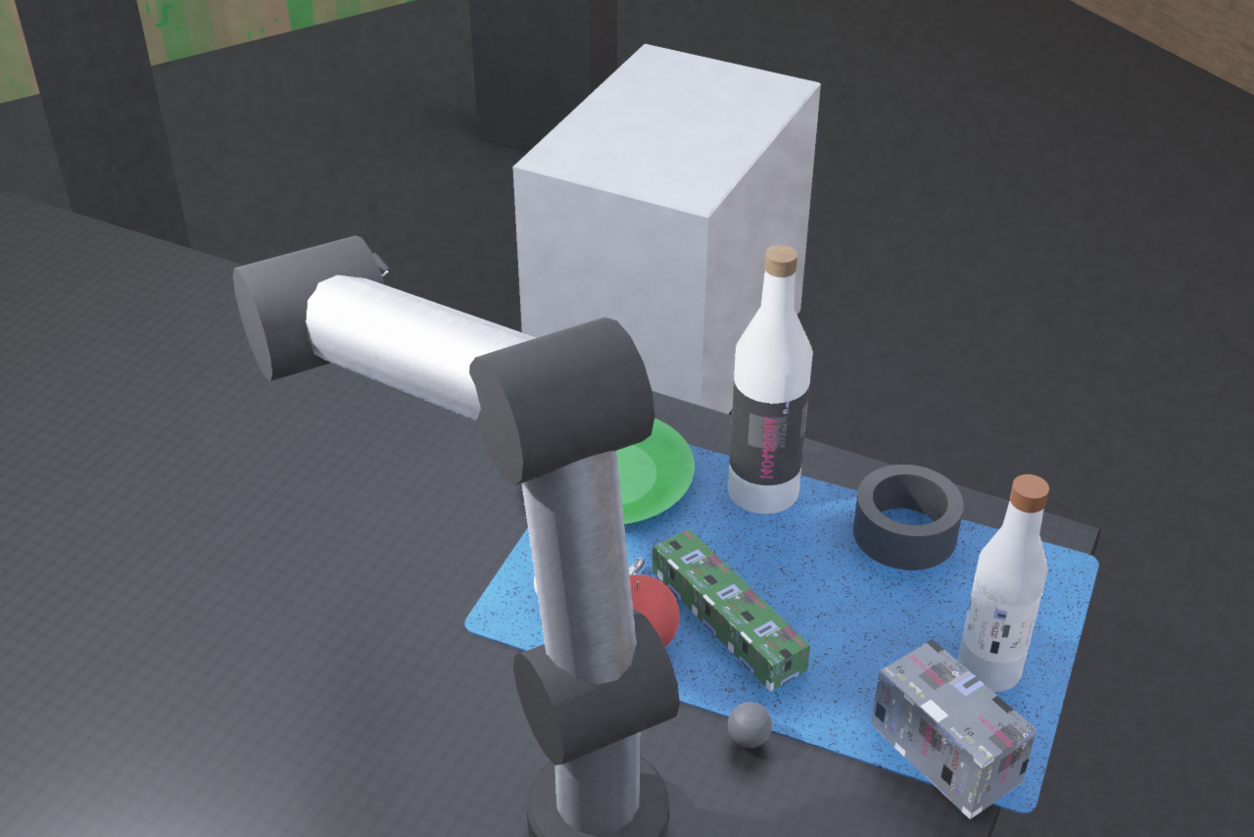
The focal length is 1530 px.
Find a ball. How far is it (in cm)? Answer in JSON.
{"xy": [749, 724], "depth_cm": 134.3}
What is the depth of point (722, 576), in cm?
147.9
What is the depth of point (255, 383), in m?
1.773
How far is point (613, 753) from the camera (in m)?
1.195
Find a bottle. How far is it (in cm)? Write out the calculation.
Location: (770, 395)
Opposite edges: (734, 376), (809, 381)
Span in the image = √((809 − 734)² + (381 − 376)²) = 75 px
Real span ≈ 7.4 cm
Distance = focal length × real span / span in the image = 1530 × 7.4 / 75 = 151.0 cm
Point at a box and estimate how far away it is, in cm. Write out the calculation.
Location: (952, 727)
Opposite edges: (888, 665), (1016, 786)
Span in the image = √((1016 − 888)² + (786 − 665)²) = 176 px
Real span ≈ 14.8 cm
Distance = focal length × real span / span in the image = 1530 × 14.8 / 176 = 128.7 cm
